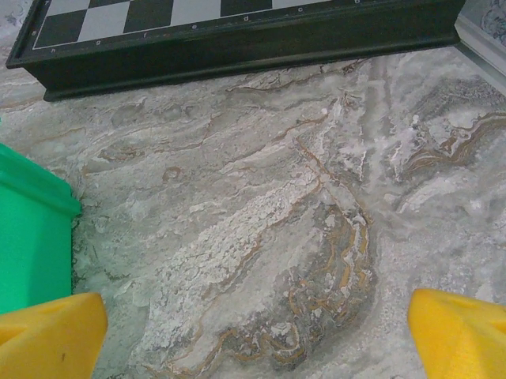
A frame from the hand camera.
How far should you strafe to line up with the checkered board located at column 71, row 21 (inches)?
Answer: Left 6.1 inches.
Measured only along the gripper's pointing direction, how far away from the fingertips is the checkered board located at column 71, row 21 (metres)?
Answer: 0.227 metres.
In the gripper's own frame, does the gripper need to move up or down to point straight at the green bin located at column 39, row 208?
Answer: Down.
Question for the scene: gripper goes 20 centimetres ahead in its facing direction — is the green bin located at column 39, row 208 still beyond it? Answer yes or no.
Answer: No.
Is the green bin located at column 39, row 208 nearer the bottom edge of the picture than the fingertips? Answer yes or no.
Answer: No.
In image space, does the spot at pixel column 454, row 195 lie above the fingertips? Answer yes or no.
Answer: Yes.
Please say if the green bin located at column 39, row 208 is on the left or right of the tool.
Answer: Left.
